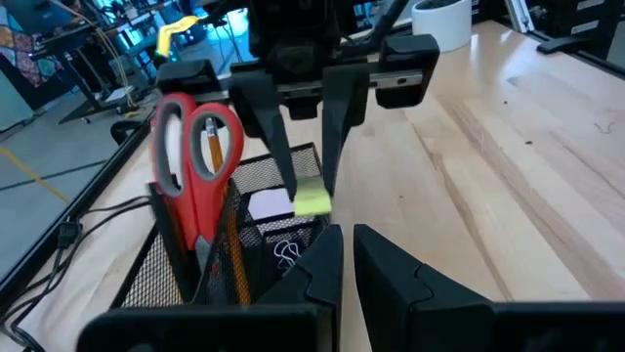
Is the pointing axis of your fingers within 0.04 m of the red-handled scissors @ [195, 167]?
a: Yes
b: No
b: No
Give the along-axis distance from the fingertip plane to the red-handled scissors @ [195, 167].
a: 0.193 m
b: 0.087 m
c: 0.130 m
b: 0.087 m
